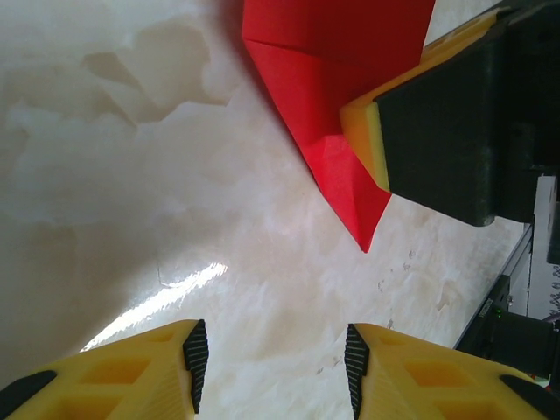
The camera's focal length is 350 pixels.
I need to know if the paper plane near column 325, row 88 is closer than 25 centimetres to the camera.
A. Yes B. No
A
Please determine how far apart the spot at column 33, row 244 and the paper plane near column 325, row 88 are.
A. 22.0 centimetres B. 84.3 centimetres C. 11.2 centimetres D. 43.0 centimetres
C
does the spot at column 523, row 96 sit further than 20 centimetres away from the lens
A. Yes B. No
B
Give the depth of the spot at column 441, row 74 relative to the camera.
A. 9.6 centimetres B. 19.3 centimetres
A
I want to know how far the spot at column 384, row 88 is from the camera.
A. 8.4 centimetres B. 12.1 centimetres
B
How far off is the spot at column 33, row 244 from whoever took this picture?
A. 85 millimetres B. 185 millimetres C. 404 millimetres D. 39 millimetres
A
